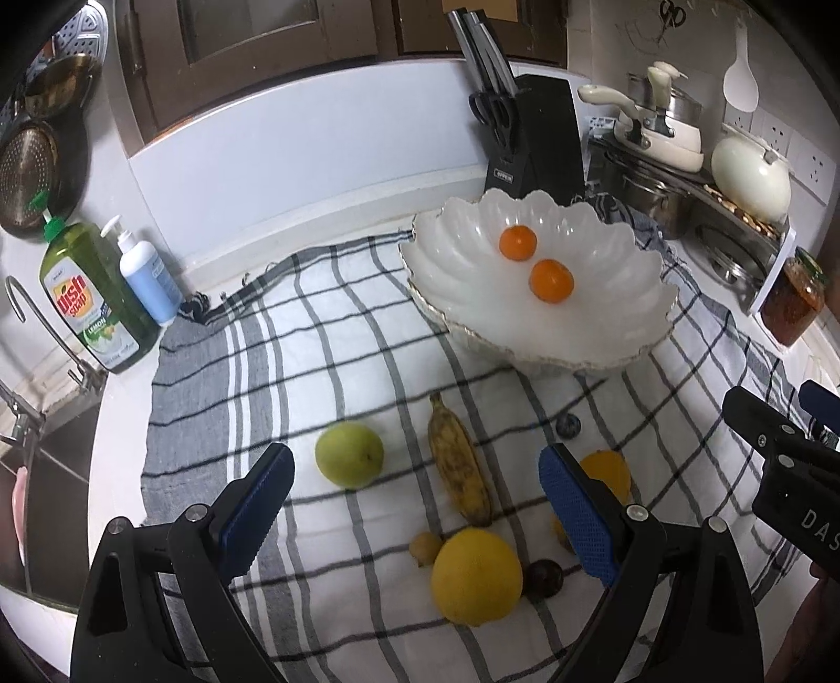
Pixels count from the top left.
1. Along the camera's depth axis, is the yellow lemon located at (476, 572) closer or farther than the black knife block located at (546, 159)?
closer
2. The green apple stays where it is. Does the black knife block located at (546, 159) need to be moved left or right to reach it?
left
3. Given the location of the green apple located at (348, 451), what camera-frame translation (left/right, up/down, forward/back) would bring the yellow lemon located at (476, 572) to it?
77 millimetres to the left / 53 millimetres up / 62 millimetres forward
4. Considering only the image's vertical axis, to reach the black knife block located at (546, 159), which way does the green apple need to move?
up
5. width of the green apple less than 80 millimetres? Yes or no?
yes
